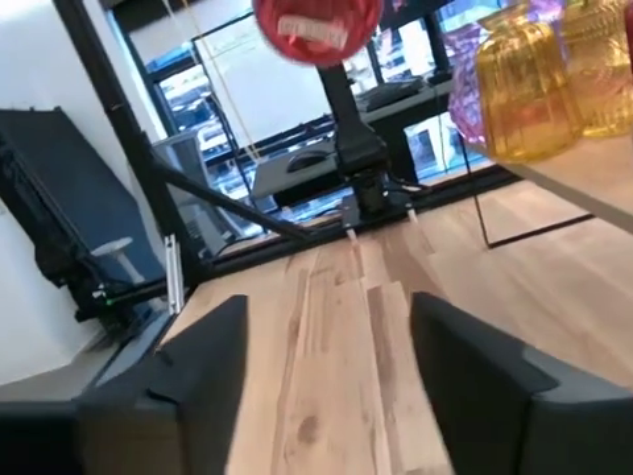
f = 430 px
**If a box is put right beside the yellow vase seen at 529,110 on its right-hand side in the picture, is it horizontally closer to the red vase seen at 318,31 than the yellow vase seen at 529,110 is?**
no

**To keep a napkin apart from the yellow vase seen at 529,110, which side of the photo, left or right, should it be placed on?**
left

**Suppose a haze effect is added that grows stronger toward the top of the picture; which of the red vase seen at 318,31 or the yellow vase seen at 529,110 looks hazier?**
the red vase

